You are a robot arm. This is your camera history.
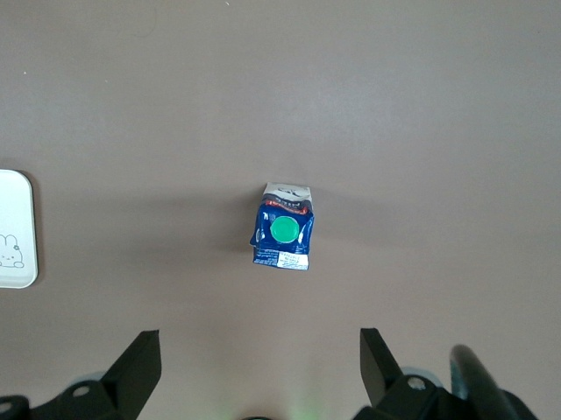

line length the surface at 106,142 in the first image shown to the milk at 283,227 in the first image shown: 0.385 meters.
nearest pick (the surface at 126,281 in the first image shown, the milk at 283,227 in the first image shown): The milk at 283,227 in the first image shown.
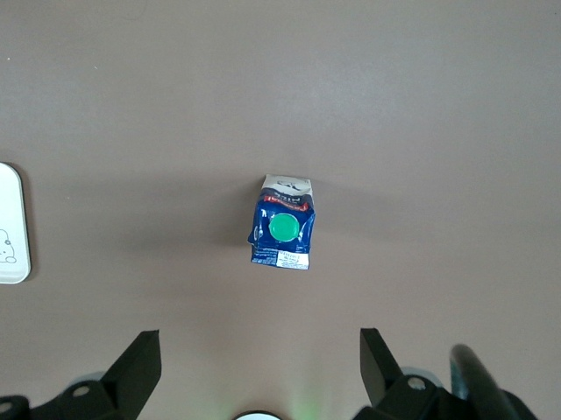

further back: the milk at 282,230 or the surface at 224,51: The surface at 224,51.
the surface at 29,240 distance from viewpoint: 0.606 meters.
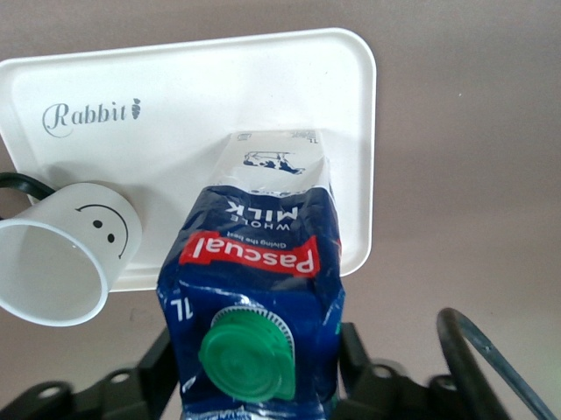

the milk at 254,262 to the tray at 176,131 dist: 0.198 meters.
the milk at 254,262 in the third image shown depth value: 0.131 meters.
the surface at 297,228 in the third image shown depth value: 0.156 meters.
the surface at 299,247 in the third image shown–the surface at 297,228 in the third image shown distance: 0.015 meters.
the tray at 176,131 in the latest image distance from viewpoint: 0.289 meters.
